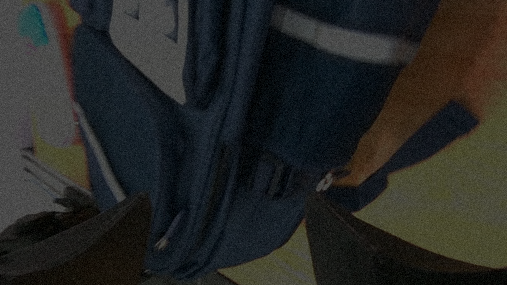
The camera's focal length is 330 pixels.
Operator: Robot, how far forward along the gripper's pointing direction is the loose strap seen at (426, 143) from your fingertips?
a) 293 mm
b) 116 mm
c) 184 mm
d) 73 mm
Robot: d
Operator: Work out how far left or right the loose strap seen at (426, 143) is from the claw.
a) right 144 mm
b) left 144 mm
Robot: a
